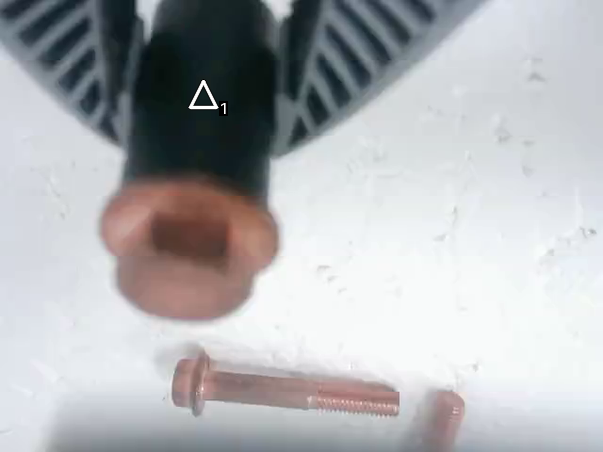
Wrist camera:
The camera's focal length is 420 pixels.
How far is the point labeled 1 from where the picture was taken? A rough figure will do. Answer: 4 in
